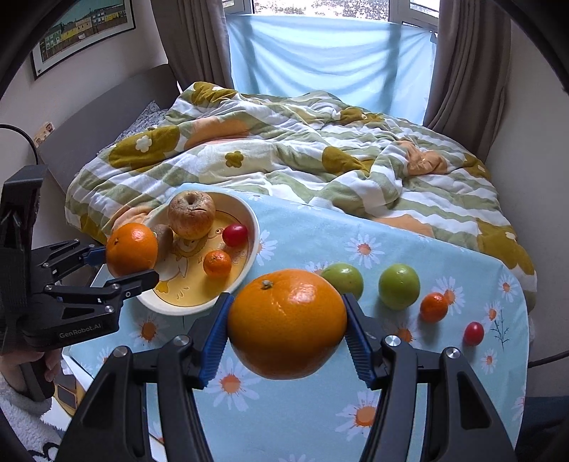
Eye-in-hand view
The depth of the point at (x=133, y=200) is 65cm.
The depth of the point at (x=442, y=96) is 77cm.
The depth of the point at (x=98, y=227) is 66cm.
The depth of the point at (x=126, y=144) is 67cm.
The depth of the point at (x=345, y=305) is 10cm.
